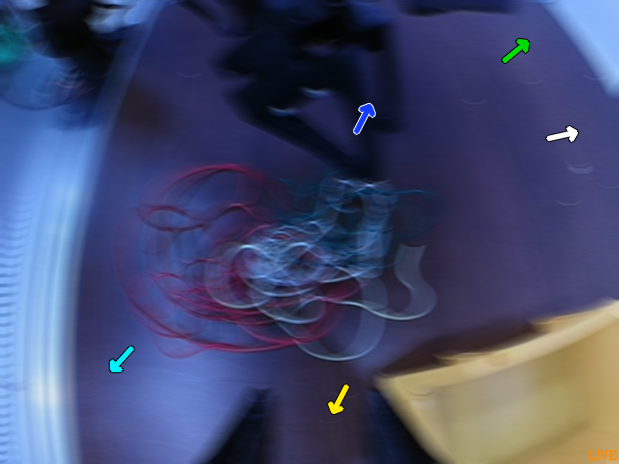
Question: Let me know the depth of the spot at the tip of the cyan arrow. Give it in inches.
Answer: The depth is 8.7 inches.

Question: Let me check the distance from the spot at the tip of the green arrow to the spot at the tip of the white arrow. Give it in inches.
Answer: The distance is about 6.4 inches.

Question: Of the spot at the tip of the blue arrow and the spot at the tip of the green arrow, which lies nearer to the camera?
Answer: The spot at the tip of the blue arrow, it seems.

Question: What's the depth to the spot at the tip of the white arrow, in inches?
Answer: 11.3 inches, roughly.

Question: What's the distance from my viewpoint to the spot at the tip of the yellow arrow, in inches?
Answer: The spot at the tip of the yellow arrow sits about 8.3 inches away.

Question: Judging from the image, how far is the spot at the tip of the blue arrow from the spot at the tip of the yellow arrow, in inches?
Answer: Straight line: 7.8 inches.

